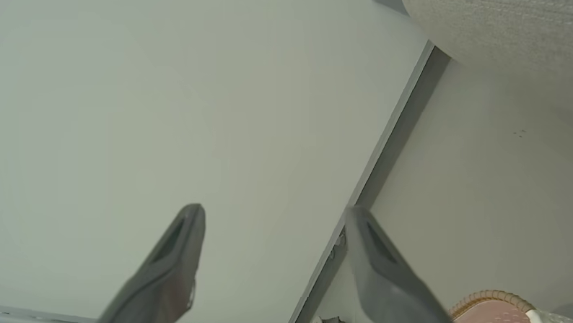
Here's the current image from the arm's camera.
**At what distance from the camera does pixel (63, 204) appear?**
The depth is 75.1 cm.

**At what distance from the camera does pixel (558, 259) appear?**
The depth is 48.1 cm.

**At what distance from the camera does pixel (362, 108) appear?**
The depth is 78.4 cm.

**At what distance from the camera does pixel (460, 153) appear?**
The depth is 69.4 cm.

